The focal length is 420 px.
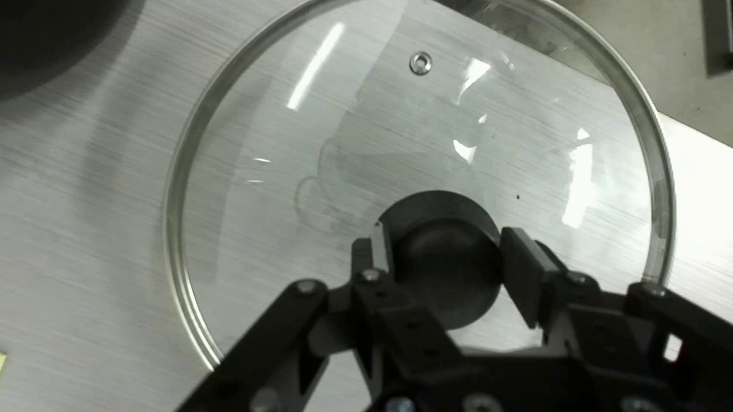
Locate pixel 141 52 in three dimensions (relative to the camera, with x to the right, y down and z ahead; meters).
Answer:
(-0.137, -0.094, 0.254)

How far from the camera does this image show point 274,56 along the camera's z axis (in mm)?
259

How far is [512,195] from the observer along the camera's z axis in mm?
279

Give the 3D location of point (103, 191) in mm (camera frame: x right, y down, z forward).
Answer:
(-165, -10, 262)

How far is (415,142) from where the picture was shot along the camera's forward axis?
270mm

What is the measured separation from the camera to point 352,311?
0.119 metres

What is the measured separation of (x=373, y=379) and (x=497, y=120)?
0.677 ft

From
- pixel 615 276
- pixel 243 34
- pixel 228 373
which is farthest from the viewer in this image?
pixel 615 276

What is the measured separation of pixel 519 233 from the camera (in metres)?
0.160

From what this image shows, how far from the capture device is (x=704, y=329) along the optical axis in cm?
10.3

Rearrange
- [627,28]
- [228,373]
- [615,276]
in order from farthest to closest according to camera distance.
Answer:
[627,28] > [615,276] > [228,373]

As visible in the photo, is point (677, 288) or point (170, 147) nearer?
point (170, 147)

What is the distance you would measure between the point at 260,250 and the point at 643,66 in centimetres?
134.4

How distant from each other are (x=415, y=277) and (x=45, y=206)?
0.242m

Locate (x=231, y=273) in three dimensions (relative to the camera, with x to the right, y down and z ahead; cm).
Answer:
(-9.0, 4.3, 27.3)

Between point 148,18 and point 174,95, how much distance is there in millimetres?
47

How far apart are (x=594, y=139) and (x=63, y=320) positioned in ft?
1.201

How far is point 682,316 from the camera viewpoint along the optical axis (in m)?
0.108

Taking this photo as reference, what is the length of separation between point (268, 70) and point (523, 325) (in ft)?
0.792

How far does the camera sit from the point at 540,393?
0.282 ft

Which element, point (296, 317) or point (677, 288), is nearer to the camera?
point (296, 317)

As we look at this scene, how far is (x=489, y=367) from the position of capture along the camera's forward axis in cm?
9.2

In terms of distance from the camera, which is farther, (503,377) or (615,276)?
(615,276)
